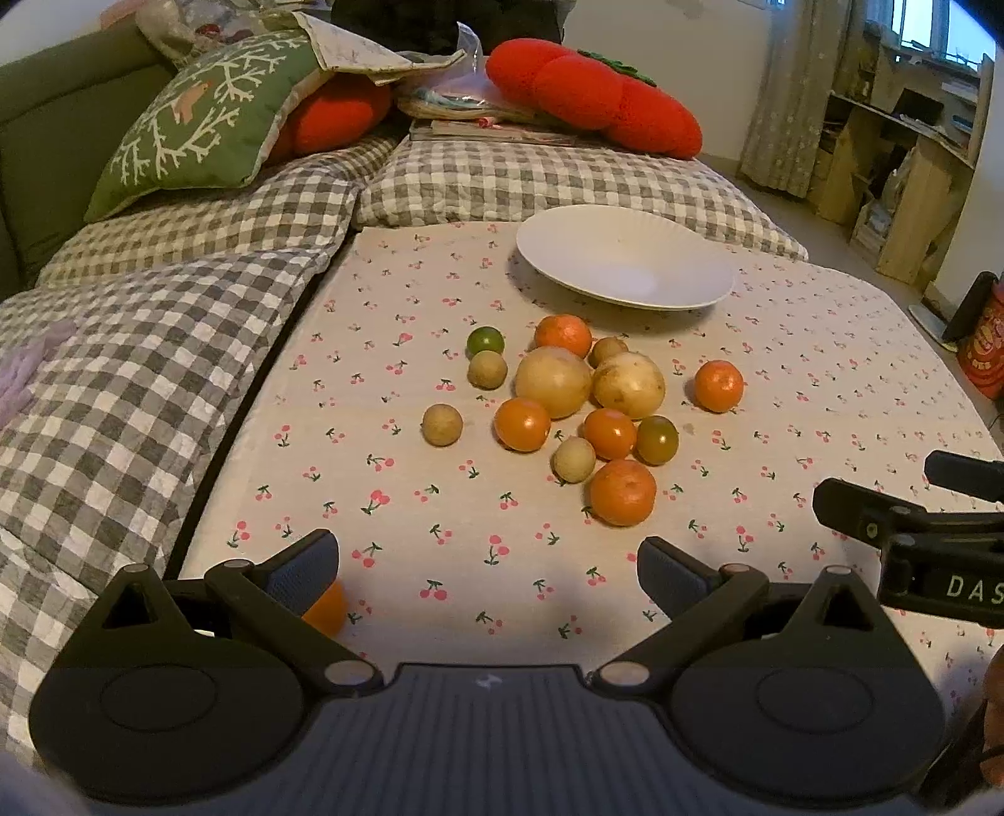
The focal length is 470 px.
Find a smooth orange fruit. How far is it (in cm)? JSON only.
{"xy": [622, 491], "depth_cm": 25.0}
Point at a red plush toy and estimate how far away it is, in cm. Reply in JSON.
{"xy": [541, 75], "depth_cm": 50.9}
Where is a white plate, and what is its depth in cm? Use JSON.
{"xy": [625, 256], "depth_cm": 45.9}
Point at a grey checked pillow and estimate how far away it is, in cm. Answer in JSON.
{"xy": [437, 179], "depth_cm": 49.2}
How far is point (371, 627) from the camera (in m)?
0.218
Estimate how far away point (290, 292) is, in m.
0.365
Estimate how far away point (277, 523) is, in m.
0.258
